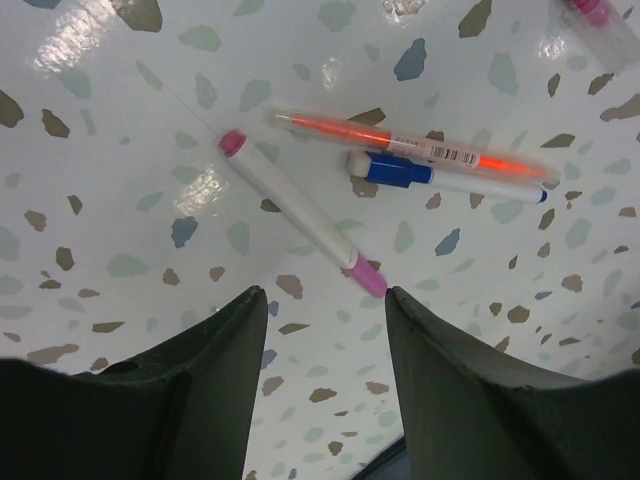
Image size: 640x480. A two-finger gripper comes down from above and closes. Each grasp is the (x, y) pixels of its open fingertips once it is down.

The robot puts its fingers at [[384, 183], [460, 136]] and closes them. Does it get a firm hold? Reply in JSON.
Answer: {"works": false, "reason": "slips"}

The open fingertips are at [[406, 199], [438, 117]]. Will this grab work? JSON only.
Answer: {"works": true}

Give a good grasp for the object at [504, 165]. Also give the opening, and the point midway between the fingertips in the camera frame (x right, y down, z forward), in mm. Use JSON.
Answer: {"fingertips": [[402, 216], [447, 95]], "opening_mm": 63, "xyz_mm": [47, -43, 195]}

